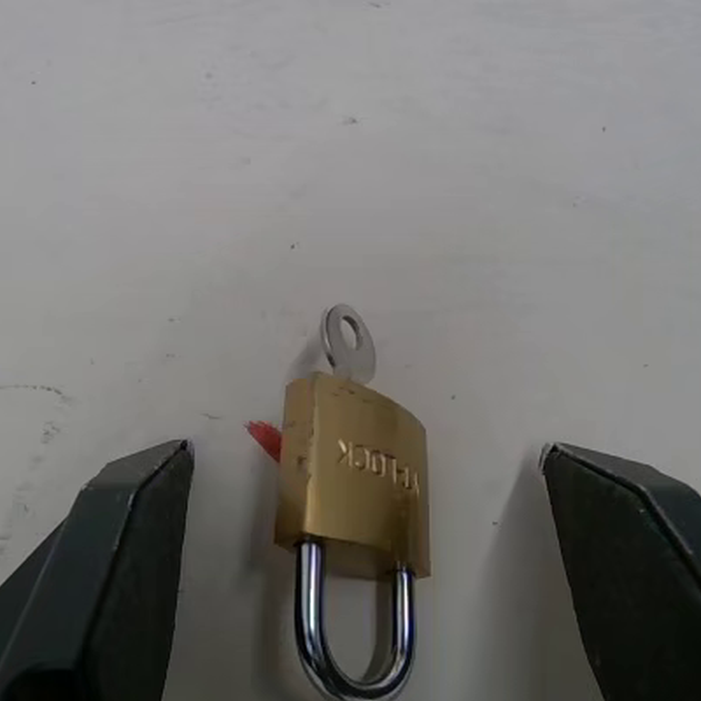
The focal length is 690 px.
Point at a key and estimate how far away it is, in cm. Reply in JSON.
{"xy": [349, 339], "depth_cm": 11.1}
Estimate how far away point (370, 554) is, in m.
0.09
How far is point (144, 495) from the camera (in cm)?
8.2
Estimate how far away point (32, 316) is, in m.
0.11
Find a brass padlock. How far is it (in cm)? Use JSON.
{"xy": [353, 477], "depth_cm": 9.5}
